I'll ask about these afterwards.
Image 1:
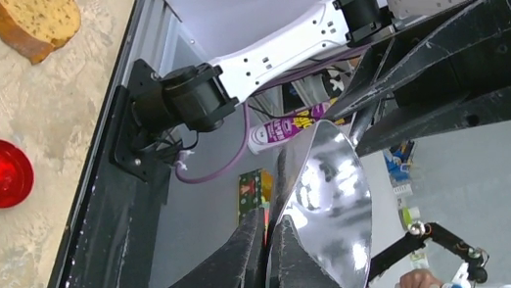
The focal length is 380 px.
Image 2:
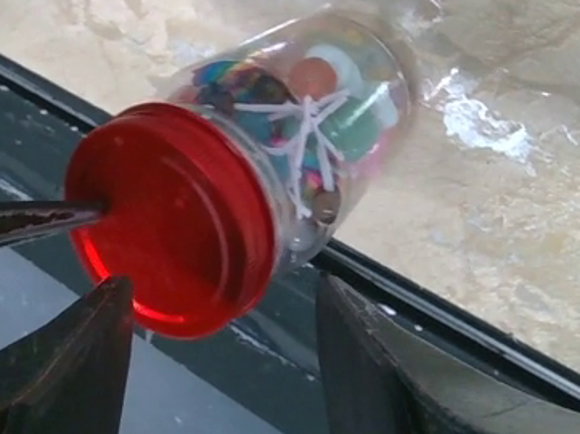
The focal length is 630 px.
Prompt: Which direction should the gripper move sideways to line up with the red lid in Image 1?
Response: Left

